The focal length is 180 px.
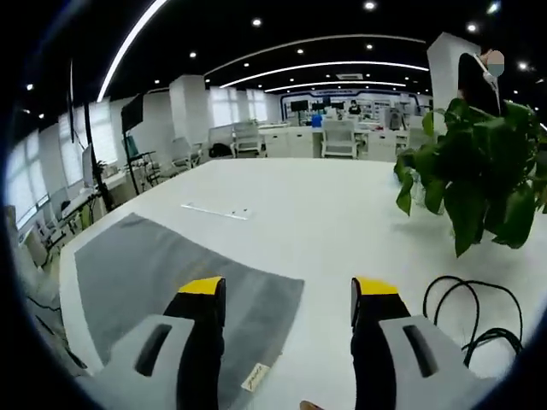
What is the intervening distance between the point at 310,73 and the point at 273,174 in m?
6.05

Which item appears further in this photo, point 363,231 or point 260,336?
point 363,231

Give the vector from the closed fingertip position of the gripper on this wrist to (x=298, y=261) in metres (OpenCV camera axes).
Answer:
(0.015, 0.052, 0.168)

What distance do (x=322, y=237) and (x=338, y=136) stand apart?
92.50 inches

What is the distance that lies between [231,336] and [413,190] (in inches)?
21.38

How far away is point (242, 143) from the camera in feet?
9.49

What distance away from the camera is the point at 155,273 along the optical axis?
0.27m

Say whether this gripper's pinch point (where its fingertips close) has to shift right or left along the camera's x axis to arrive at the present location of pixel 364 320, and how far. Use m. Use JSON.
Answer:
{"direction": "right", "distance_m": 0.025}

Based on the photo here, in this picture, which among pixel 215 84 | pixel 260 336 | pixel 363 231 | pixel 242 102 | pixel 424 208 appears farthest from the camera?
pixel 242 102

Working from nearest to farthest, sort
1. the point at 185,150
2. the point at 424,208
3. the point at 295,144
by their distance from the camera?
the point at 424,208 < the point at 295,144 < the point at 185,150

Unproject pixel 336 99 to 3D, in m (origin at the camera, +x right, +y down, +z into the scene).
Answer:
(1.816, -3.411, 5.353)

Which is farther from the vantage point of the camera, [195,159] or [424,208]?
[195,159]

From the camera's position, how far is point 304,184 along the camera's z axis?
60.4cm

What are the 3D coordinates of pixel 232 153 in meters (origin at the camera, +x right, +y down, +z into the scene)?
(-0.775, -0.695, 2.619)

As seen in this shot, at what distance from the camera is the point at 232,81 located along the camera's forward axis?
189.91 inches

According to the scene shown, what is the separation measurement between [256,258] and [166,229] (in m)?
0.30

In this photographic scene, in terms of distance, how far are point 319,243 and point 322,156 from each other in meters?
2.42

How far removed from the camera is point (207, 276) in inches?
10.78

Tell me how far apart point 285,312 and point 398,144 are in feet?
8.39

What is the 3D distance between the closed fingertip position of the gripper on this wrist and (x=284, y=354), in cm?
12.7

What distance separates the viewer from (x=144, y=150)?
3.59 m

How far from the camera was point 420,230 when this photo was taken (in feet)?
1.02

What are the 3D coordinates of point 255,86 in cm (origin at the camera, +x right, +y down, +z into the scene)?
(-99.6, -412.0, 567.8)

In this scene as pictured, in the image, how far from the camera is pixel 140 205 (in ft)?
1.98

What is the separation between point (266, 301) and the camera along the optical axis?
22.6 cm

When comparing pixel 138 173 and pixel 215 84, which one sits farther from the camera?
pixel 215 84

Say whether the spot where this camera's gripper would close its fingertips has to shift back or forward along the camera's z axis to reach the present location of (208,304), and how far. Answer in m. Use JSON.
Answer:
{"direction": "back", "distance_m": 0.057}
